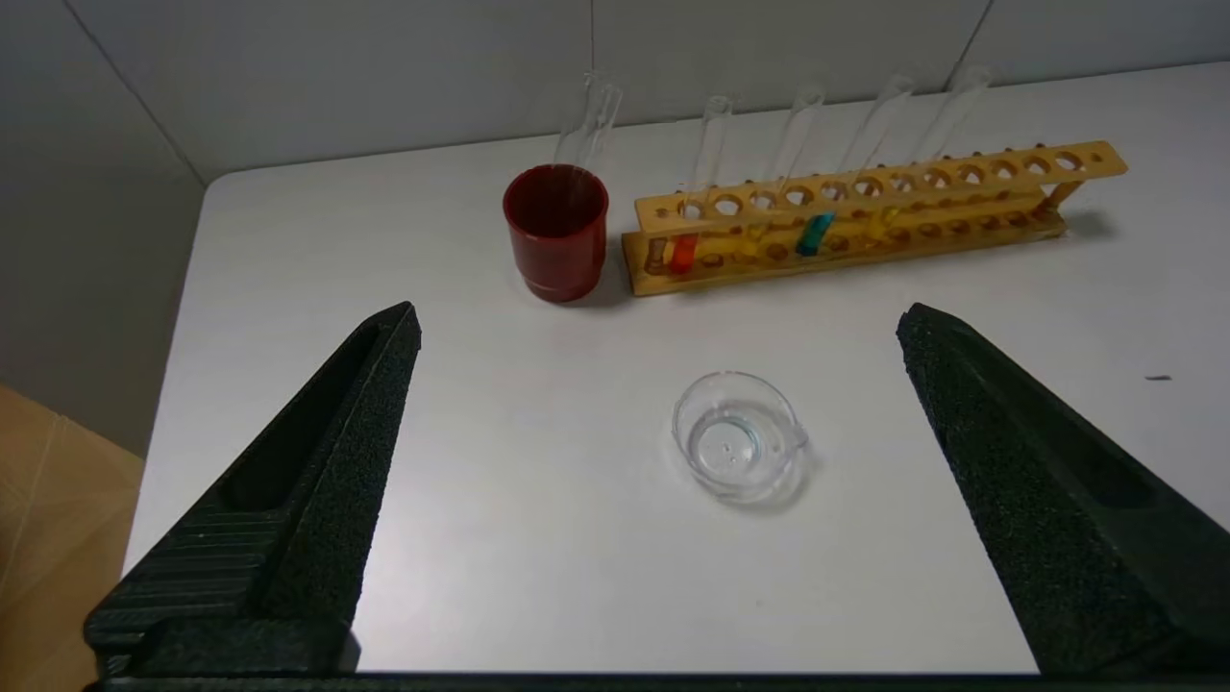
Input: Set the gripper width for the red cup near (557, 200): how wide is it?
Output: 7.2 cm
